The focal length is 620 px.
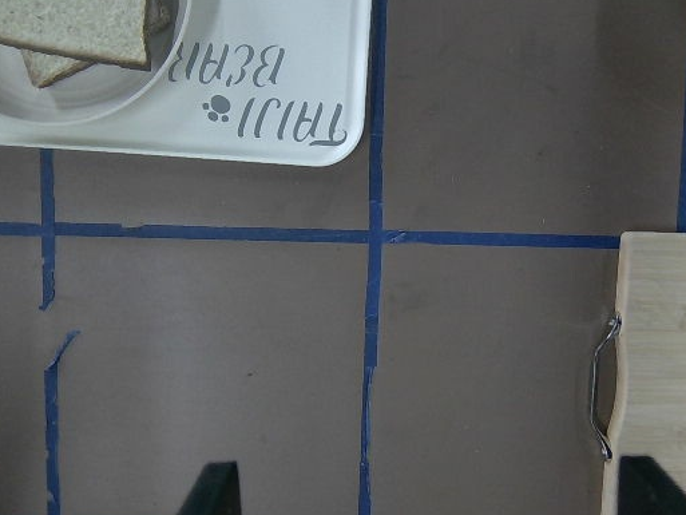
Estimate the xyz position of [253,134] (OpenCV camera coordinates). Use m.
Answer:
(-0.066, -0.092, 0.464)

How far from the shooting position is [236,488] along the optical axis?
0.145 metres

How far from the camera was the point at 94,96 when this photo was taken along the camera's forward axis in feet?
1.524

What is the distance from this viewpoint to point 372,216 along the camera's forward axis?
0.470m

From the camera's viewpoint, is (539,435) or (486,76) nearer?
(486,76)

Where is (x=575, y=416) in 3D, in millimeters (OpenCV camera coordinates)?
(185, 126, 482)

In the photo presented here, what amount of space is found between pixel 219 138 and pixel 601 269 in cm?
30.7

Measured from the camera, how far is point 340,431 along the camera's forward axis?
490 millimetres

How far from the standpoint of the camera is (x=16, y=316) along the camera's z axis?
1.578ft

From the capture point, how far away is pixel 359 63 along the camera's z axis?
451mm

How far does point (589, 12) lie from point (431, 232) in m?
0.201

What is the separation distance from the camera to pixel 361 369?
0.484 meters

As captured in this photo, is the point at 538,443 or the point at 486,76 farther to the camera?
the point at 538,443

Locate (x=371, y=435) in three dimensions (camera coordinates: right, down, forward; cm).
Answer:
(2.2, 14.0, 49.0)

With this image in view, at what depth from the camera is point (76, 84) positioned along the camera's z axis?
0.463 metres

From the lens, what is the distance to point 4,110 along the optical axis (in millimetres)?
467

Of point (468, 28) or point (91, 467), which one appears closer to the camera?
point (468, 28)

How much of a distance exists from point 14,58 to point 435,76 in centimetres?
30.9

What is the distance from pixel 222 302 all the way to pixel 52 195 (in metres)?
0.148

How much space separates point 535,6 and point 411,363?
0.938 ft

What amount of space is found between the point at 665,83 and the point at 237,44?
0.322 meters
